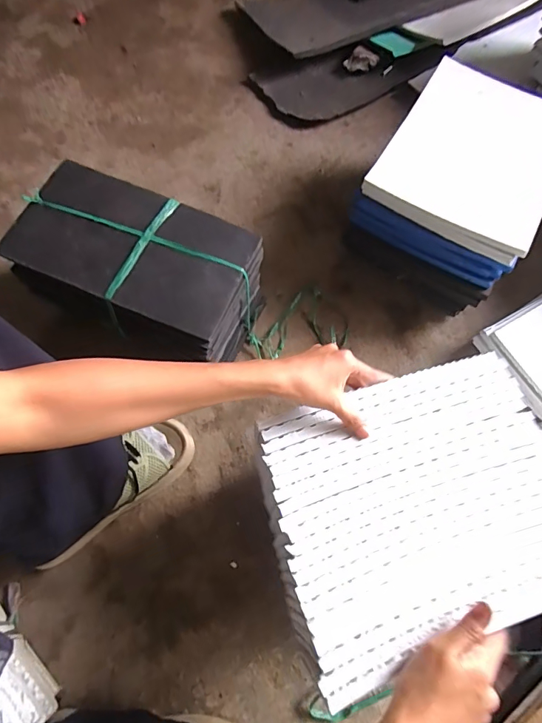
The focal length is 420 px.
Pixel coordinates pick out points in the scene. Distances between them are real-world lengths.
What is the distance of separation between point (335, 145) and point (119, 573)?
0.830 m

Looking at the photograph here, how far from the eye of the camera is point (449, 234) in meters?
0.584

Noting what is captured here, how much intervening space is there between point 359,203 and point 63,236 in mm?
411

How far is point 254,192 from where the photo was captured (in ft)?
2.586

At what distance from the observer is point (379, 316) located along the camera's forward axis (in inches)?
27.28

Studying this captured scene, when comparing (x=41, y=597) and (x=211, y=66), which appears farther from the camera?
(x=211, y=66)

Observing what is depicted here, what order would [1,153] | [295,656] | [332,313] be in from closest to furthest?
[295,656] → [332,313] → [1,153]

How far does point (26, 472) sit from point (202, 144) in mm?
676

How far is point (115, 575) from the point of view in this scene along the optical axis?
56.0cm

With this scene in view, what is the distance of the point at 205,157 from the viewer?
0.811 meters

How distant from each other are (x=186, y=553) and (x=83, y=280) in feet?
1.257

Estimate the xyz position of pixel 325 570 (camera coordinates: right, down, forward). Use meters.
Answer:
(0.049, 0.186, 0.374)

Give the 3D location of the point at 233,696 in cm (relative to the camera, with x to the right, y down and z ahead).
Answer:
(-4.6, 41.1, 51.9)

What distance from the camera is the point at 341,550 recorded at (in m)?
0.383

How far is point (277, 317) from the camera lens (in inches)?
27.08

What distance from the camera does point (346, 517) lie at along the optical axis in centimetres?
39.4

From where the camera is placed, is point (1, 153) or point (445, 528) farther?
point (1, 153)

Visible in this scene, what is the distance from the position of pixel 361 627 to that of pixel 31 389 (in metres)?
0.321

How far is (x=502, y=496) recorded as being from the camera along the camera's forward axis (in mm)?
411

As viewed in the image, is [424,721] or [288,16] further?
[288,16]

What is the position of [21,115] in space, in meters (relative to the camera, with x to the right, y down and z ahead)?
(-0.489, -0.484, 0.824)

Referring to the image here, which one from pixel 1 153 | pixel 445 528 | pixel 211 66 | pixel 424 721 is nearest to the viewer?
pixel 424 721

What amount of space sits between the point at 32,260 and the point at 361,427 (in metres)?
0.431
